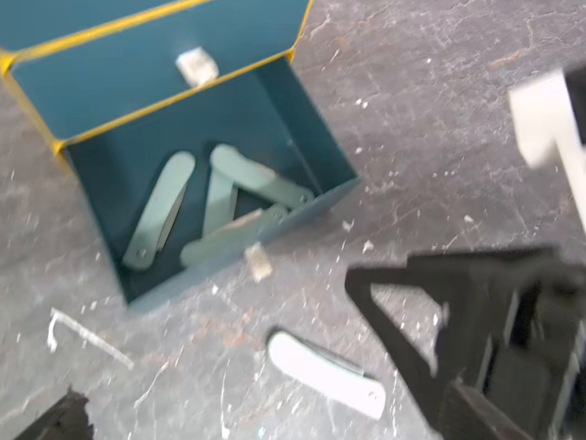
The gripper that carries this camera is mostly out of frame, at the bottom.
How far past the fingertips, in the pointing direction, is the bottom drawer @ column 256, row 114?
The axial distance from the jaws to the bottom drawer @ column 256, row 114 is 11.4 inches.
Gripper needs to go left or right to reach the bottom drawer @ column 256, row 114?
With respect to the fingers, the bottom drawer @ column 256, row 114 is located on the left.
